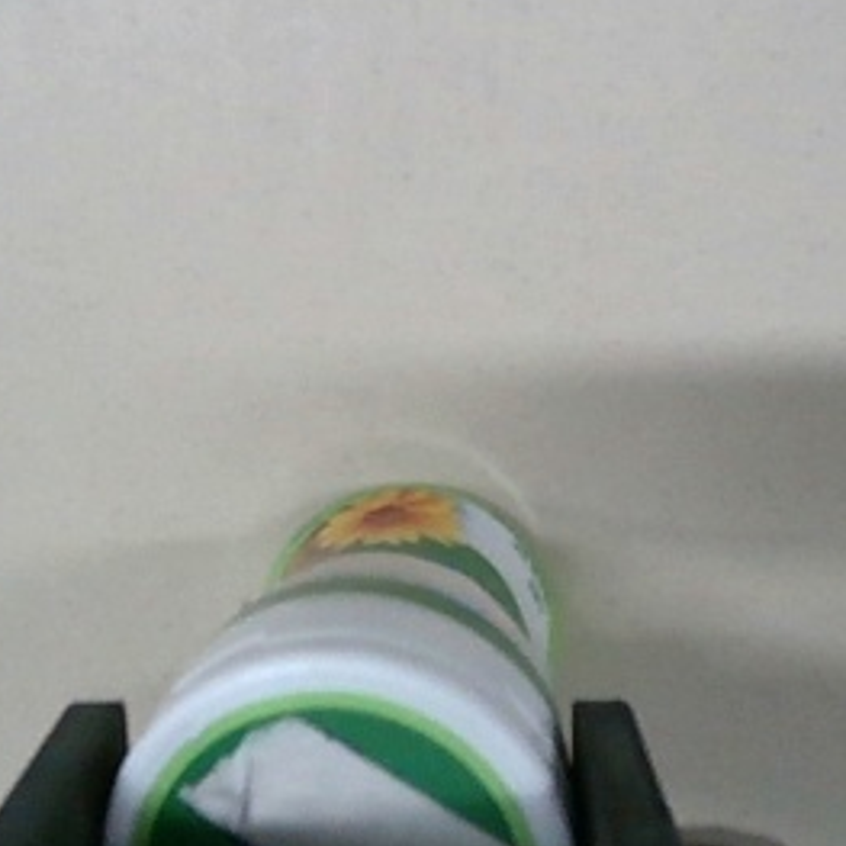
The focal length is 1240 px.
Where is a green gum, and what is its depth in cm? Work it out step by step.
Pixel: (349, 834)
Endpoints: (114, 786), (564, 786)
Size in the image = 564 − 114 = 450 px
Actual size ≈ 5.0 cm
Distance from the camera = focal length × actual size / size in the image = 1240 × 5.0 / 450 = 13.8 cm
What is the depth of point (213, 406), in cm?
21.9
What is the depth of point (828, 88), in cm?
20.4
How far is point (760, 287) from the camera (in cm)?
20.8
